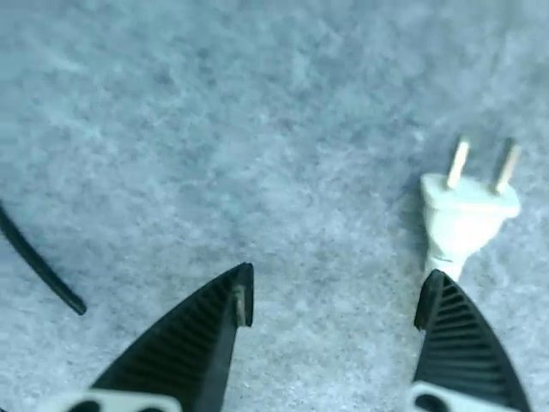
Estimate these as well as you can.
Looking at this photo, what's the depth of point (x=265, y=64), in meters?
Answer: 0.09 meters
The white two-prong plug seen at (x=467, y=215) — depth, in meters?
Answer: 0.11 meters
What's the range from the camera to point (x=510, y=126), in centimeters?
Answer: 10 centimeters
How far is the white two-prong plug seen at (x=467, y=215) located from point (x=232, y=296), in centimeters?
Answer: 7 centimeters
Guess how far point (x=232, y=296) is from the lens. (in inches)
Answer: 4 inches
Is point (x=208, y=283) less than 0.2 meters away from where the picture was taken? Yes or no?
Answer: yes
